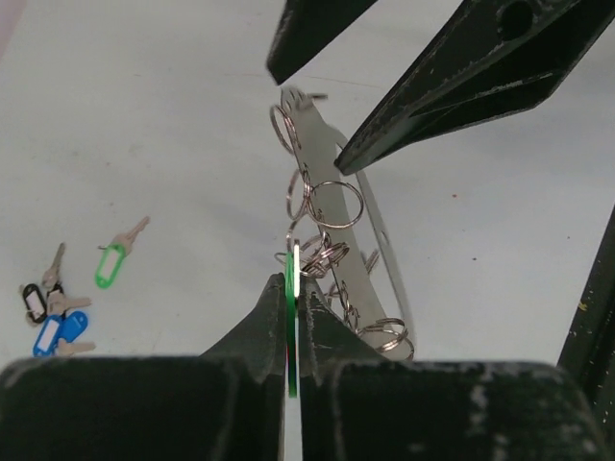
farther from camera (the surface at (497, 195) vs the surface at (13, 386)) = surface at (497, 195)
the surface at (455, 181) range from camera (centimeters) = 33.2
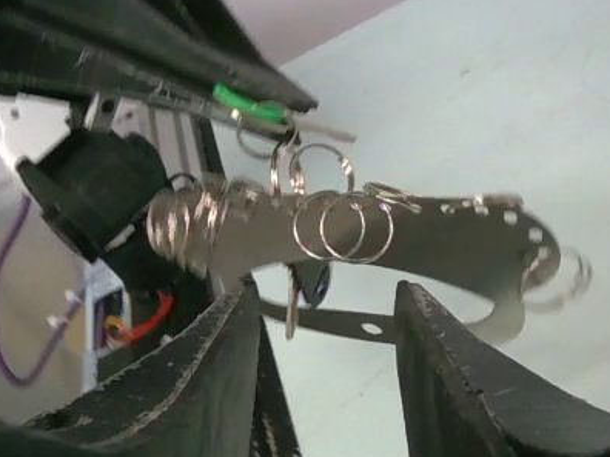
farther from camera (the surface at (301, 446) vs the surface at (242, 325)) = surface at (301, 446)
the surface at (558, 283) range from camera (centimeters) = 40.4
